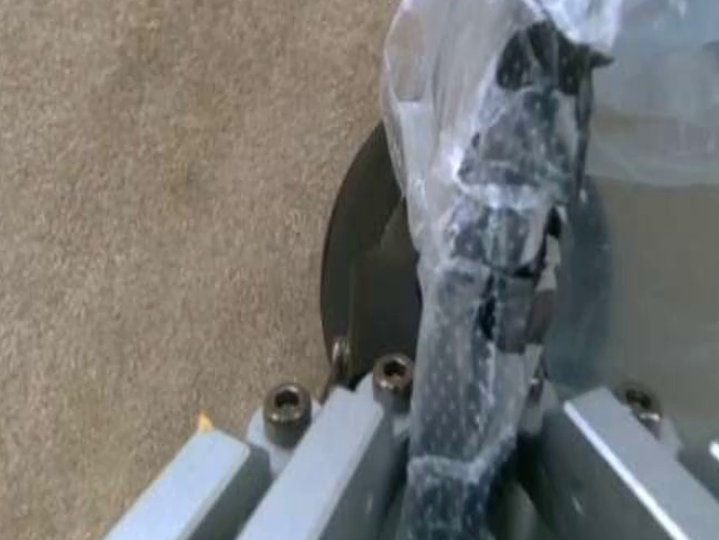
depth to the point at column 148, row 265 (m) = 0.333
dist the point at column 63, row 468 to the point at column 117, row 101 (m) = 0.168
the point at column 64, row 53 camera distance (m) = 0.335
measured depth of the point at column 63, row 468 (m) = 0.319
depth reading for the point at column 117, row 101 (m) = 0.337
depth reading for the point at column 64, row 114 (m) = 0.333
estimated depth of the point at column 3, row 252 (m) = 0.324
